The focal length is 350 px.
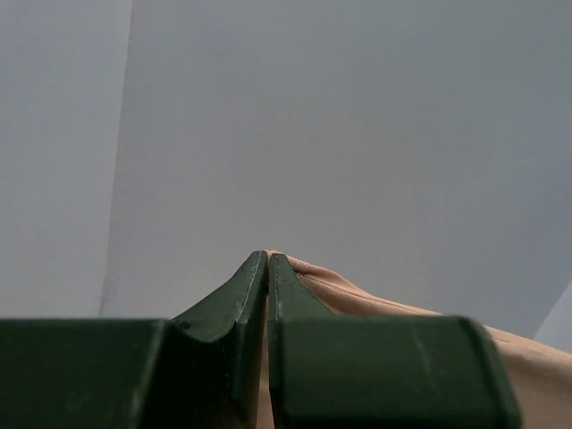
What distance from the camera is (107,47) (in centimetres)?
59.8

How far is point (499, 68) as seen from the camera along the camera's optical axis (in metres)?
0.71

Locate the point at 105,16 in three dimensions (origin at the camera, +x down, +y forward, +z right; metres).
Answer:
(-0.333, 0.563, -0.290)

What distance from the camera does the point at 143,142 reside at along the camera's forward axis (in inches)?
28.45

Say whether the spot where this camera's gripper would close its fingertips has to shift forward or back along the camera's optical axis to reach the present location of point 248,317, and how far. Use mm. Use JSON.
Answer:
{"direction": "back", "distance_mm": 66}

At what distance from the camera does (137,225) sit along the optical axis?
2.623 ft

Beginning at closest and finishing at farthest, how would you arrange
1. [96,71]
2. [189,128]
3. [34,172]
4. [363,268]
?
[34,172] → [96,71] → [189,128] → [363,268]

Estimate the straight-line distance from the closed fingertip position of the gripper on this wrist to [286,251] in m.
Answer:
0.70

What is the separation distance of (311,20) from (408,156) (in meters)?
0.35

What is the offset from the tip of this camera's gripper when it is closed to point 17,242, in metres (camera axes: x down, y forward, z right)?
(0.014, 0.322, -0.356)

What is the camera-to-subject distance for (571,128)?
0.76 meters

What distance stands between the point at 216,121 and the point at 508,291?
87.0cm

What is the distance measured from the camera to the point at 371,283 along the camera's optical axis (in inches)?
35.42

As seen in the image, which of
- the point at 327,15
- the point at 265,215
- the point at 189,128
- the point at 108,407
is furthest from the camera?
the point at 265,215

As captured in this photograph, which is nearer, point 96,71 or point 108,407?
point 108,407

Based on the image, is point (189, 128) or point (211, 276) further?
point (211, 276)

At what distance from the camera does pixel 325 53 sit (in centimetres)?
67.7

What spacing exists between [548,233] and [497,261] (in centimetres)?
13.7

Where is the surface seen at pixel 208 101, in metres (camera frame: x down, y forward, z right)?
(-0.239, 0.699, -0.148)

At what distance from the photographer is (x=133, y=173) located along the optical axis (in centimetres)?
74.9

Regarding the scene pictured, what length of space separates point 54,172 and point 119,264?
36.7 cm

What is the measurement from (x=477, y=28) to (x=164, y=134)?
65.8 cm

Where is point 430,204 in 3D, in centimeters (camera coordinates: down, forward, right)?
(-3.8, 81.7, 34.7)

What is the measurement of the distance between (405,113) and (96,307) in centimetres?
85.5

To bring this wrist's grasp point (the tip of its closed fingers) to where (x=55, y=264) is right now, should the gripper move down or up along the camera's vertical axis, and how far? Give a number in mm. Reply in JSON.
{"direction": "down", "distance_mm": 60}

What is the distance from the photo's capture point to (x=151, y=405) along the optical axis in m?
0.03

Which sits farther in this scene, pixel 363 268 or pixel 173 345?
pixel 363 268
